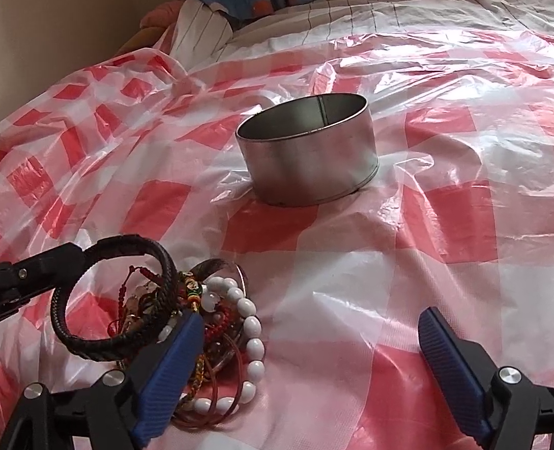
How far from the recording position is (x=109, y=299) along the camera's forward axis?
0.193 meters

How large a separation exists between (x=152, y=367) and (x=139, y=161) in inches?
10.09

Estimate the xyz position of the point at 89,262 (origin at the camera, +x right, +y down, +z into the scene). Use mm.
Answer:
(-107, 20, 155)

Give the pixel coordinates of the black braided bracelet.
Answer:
[106, 298]

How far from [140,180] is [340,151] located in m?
0.186

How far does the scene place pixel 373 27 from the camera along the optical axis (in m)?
0.551

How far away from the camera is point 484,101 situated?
21.4 centimetres

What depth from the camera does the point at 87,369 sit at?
0.443ft

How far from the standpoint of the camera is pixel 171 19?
713 millimetres

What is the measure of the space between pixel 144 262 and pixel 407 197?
178 mm

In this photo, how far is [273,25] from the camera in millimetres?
707

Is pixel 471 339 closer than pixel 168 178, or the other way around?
pixel 471 339

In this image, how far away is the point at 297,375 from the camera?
4.88 inches

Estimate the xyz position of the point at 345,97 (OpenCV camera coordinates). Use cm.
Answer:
(5.3, -10.3, 23.4)

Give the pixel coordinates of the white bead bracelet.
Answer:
(252,337)

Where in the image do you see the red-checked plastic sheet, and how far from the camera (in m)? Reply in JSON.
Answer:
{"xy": [513, 247], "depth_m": 0.124}

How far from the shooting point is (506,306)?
10.7cm

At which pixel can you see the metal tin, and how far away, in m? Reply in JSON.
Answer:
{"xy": [310, 156], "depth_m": 0.184}

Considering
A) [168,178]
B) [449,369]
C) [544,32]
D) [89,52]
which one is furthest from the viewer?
[89,52]

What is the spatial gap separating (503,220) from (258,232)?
14.7cm

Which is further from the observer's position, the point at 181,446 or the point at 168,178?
the point at 168,178
